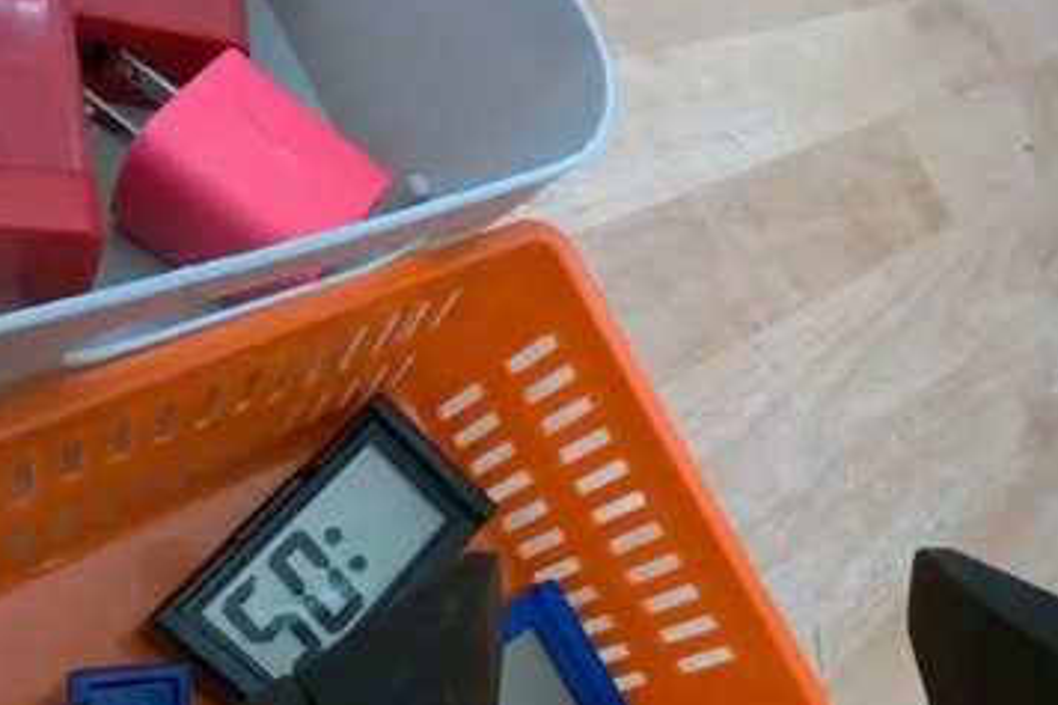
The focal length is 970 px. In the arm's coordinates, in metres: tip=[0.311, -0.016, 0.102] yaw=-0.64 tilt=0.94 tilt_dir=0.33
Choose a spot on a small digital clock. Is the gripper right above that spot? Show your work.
Small digital clock: pixel (316, 578)
Spot straight below the gripper: (324, 677)
Gap right in the picture ~ -0.008 m
Gap up in the picture ~ 0.017 m
Picture right, in the arm's axes = (cos(yaw), sin(yaw)) = (cos(-0.64), sin(-0.64)) = (0.802, -0.597)
Picture up, in the arm's axes = (-sin(yaw), cos(yaw)) = (0.597, 0.802)
Move = gap right * picture right + gap up * picture up = -0.008 * (0.802, -0.597) + 0.017 * (0.597, 0.802) = (0.004, 0.018) m
New position = tip + move = (0.311, -0.016) + (0.004, 0.018) = (0.315, 0.002) m
Length of the move = sqrt(0.004**2 + 0.018**2) = 0.018 m
Lined up (within 0.02 m)? 0.018 < 0.02, so yes
